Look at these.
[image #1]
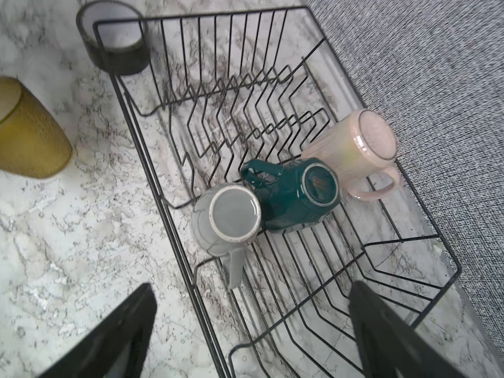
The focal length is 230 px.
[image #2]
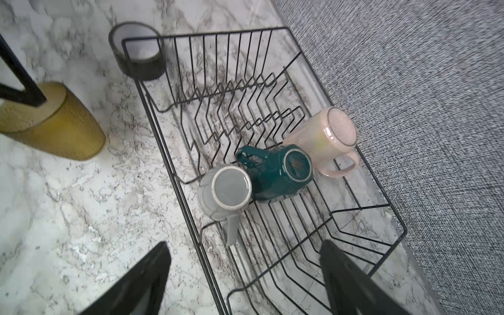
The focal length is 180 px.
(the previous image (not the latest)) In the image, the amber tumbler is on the left.
